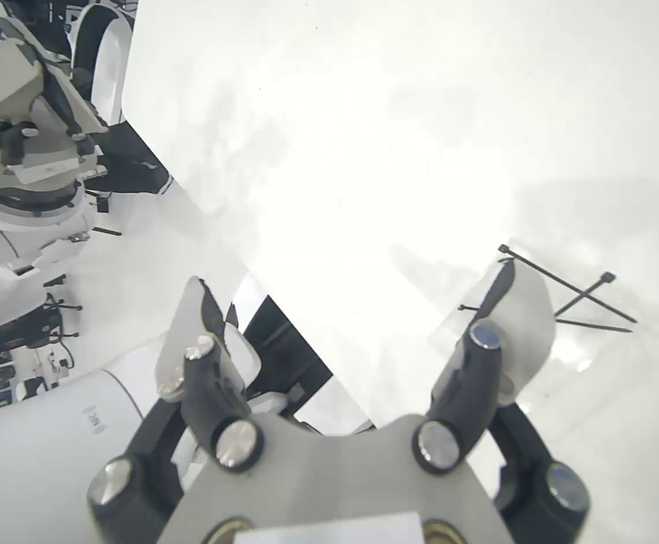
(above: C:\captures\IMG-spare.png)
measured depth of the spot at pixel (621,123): 5.7 inches.
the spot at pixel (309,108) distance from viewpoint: 10.7 inches.
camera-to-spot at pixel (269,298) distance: 32.1 inches.
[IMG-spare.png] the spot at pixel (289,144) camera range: 11.5 inches.
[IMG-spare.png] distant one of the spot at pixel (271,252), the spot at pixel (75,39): The spot at pixel (75,39).
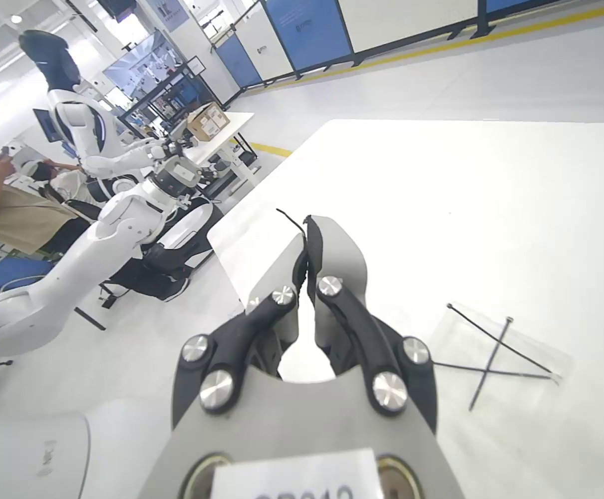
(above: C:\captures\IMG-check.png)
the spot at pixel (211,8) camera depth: 167.3 inches.
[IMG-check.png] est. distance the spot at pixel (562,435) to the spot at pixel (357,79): 116.8 inches.
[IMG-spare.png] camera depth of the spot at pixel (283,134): 11.6 inches.
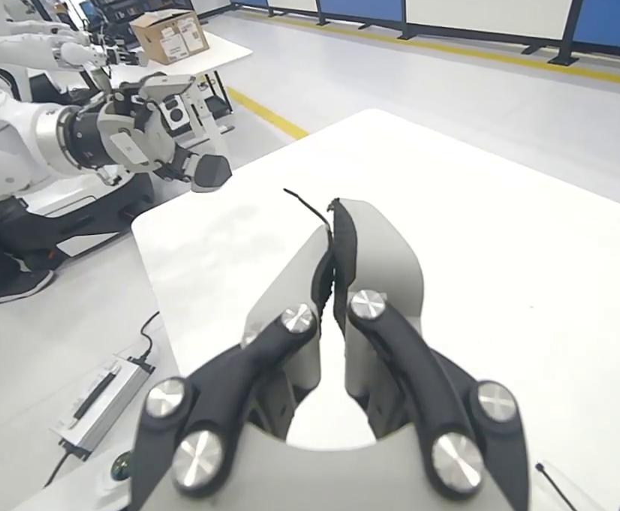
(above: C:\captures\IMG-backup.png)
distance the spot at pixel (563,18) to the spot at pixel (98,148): 104.2 inches.
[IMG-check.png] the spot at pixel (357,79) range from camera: 91.4 inches.
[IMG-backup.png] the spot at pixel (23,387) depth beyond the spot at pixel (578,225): 36.4 inches.
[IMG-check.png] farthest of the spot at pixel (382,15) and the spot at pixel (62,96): The spot at pixel (382,15).
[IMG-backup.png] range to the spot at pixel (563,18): 71.4 inches.
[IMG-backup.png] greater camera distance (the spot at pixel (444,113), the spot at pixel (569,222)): The spot at pixel (444,113).
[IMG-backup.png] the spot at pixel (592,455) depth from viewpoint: 10.5 inches.
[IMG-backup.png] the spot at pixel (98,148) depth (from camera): 14.5 inches.
